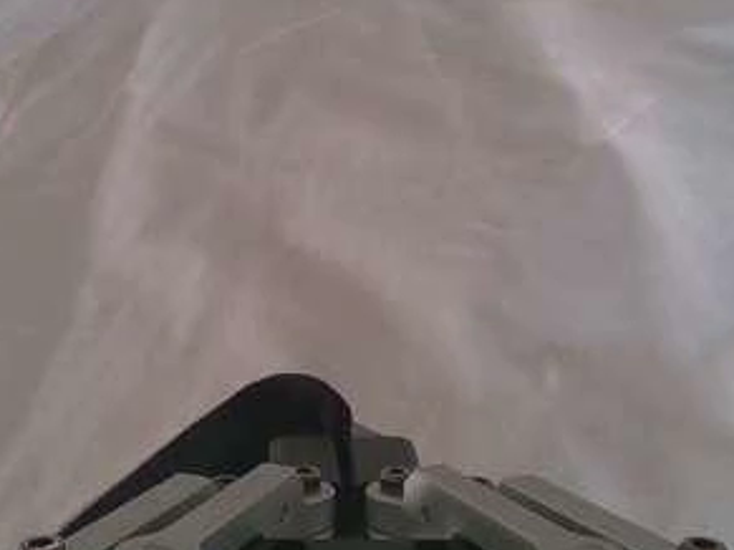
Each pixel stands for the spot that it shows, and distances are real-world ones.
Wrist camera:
- From the point at (187, 230), how far is the point at (558, 377)? Answer in a sentence.
- The segment joining the point at (187, 230) and the point at (558, 377) has a length of 23.2 cm.
- Report the depth value at the point at (566, 293). Answer in a sentence.
- The distance from the camera to the point at (566, 293) comes out to 38.7 cm.
- Tell me how far into the scene the point at (558, 377) sits, measured from the camera. Answer in a sentence.
- In this image, the depth of the point at (558, 377) is roughly 35.4 cm.
- Estimate the real-world distance between the point at (566, 293) and the point at (427, 240). Answer in a sentence.
- The real-world distance between the point at (566, 293) and the point at (427, 240) is approximately 7.6 cm.
- Between the point at (422, 286) and the point at (467, 31), which is further from where the shot was taken? Answer in a sentence.
- Between the point at (467, 31) and the point at (422, 286), the one lying at greater depth is the point at (467, 31).
- Can you tell me whether the point at (427, 240) or the point at (139, 109) is closer to the camera? Answer in a sentence.
- Comparing the point at (427, 240) and the point at (139, 109), the smaller distance from the camera belongs to the point at (427, 240).
- What is the distance between the camera and the point at (187, 230)? Answer in a sentence.
- In camera coordinates, the point at (187, 230) has a depth of 51.1 cm.
